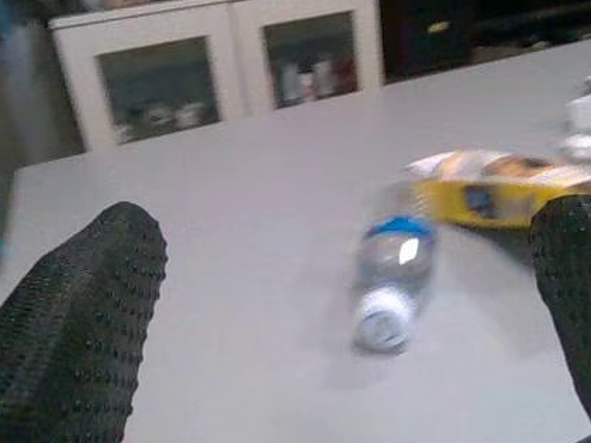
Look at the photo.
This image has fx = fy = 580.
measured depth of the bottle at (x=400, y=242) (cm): 36.0
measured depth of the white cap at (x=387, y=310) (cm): 31.2
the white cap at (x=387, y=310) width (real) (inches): 1.1
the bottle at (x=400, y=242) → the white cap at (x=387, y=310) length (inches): 2.4
